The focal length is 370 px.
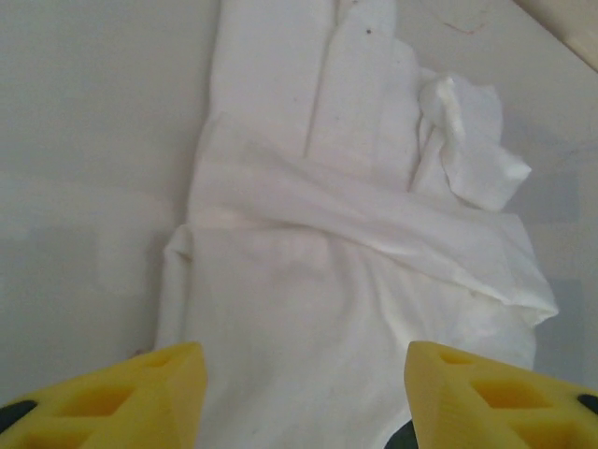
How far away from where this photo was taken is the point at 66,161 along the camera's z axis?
0.13 meters

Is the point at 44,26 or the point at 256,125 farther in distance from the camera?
the point at 256,125

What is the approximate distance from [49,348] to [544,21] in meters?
0.47

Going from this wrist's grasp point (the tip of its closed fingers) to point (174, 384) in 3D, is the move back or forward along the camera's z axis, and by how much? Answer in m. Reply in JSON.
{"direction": "back", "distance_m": 0.019}

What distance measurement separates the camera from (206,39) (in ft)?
0.54

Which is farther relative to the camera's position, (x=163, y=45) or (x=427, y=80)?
(x=427, y=80)

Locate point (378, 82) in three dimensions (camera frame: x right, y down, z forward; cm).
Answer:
(4.9, -8.7, 22.5)

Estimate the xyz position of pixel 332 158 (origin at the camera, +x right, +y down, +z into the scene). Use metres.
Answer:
(0.018, -0.036, 0.201)

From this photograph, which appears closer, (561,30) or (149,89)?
(149,89)

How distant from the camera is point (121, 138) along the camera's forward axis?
5.62 inches

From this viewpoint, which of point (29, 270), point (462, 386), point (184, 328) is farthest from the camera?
point (184, 328)

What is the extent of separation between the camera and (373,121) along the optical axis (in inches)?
8.67

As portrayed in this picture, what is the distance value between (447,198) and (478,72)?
116mm

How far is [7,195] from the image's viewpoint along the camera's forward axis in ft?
0.40

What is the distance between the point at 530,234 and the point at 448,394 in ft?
1.00

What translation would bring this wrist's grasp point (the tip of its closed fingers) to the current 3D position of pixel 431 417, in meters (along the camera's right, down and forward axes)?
(0.026, 0.006, -0.016)

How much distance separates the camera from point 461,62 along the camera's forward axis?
27.6 cm

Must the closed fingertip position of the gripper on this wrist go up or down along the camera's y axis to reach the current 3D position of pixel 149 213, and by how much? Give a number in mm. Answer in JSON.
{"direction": "up", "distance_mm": 39}

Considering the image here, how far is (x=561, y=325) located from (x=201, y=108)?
14.47 inches

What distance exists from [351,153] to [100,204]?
13.1 cm

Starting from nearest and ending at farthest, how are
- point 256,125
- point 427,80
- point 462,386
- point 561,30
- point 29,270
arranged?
point 462,386
point 29,270
point 256,125
point 427,80
point 561,30

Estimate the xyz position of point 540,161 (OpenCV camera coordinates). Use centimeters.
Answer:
(22.5, -5.8, 33.9)

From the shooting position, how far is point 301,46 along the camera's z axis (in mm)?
194

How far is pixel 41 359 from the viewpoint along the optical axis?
4.88 inches

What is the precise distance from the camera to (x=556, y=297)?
338mm

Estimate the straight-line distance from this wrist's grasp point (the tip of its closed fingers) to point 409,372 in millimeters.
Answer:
26

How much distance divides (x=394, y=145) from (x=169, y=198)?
14.3 cm
